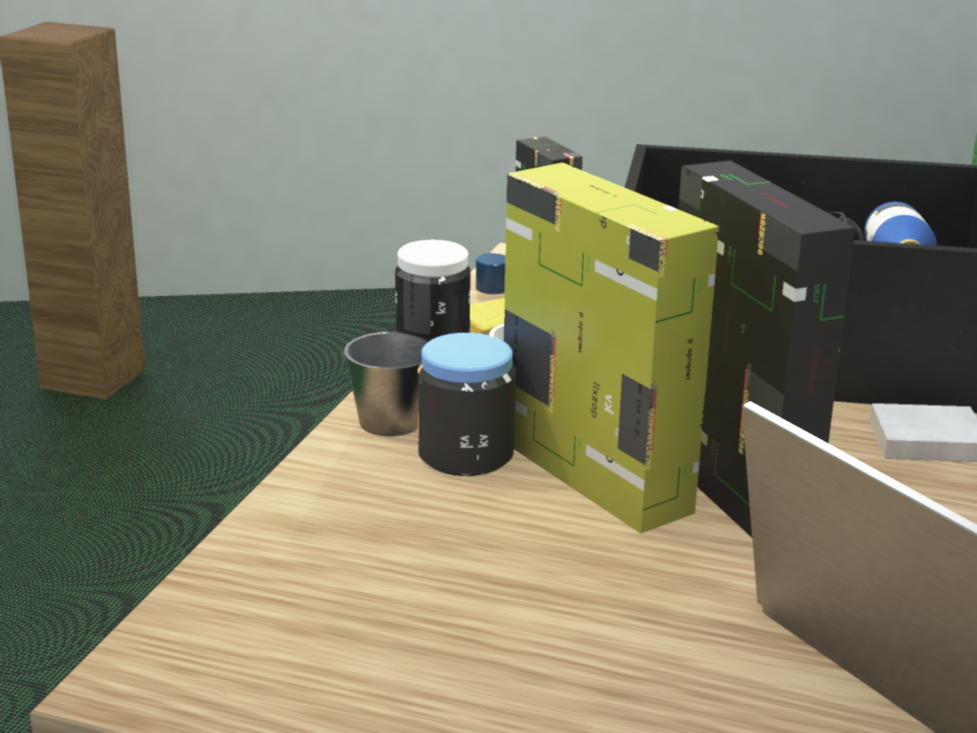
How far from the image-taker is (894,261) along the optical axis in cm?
145.1

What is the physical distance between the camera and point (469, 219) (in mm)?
4174

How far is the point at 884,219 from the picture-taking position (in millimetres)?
1579

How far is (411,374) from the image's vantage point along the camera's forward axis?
1.402 meters

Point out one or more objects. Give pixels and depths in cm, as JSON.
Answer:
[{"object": "cup", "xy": [385, 387], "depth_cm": 140.2}]

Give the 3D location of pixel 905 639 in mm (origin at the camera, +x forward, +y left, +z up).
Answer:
(1023, -286, -187)

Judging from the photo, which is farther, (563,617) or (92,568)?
(92,568)

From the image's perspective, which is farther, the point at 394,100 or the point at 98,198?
the point at 394,100

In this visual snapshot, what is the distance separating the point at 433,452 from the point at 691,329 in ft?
0.913

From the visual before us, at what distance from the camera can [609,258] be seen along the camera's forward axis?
4.019ft

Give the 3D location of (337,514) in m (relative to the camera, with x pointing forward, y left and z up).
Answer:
(1.299, 0.131, -0.129)

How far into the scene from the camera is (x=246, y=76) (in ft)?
12.880

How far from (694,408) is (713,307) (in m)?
0.089

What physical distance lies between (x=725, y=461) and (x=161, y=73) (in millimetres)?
2929

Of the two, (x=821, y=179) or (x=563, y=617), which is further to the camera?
(x=821, y=179)

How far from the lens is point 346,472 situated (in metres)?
1.368

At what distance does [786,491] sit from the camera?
1072mm

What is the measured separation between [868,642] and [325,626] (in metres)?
0.404
